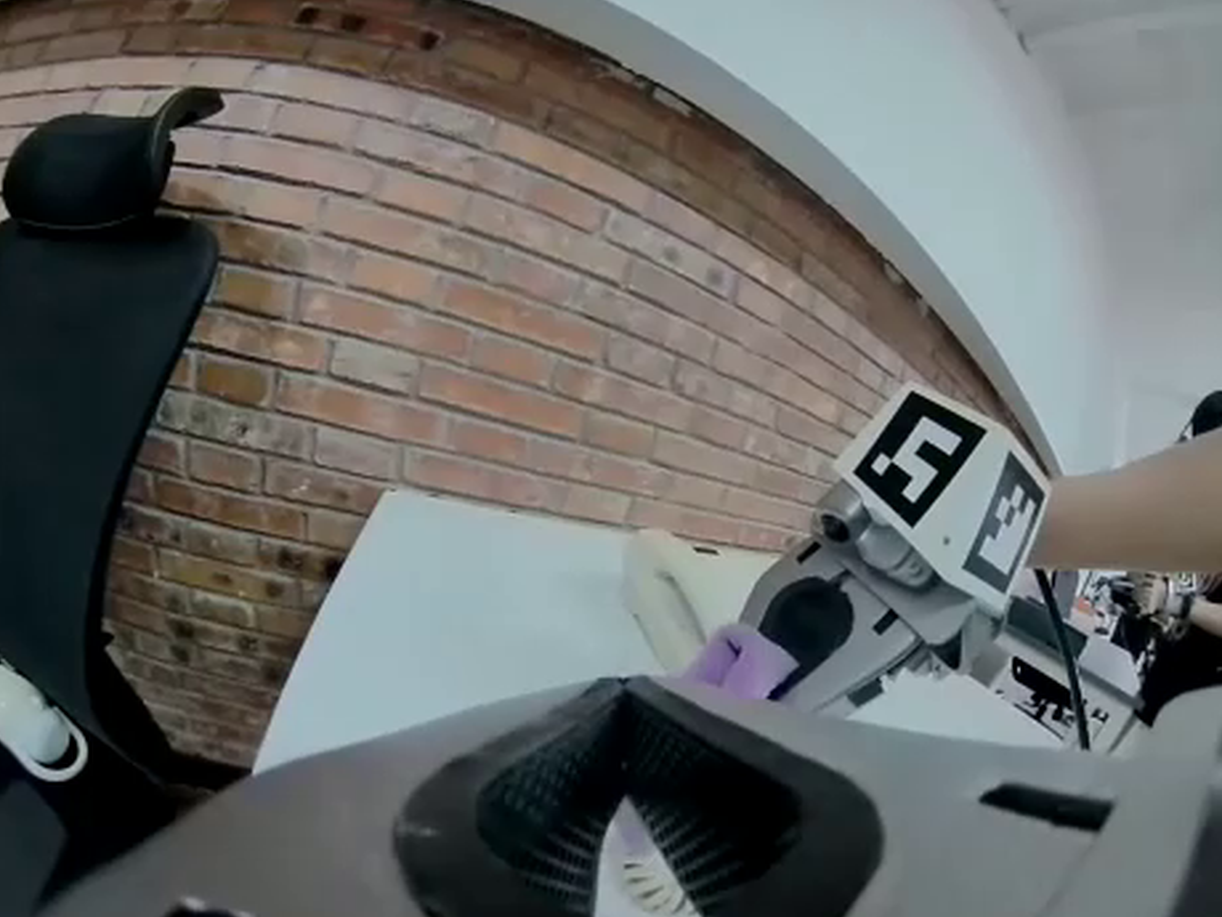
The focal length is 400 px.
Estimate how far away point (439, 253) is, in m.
0.458
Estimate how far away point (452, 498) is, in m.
0.554
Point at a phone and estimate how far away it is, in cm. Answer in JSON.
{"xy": [670, 586], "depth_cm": 34.4}
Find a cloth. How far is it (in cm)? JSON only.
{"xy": [739, 660], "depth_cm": 17.2}
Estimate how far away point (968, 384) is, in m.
1.003
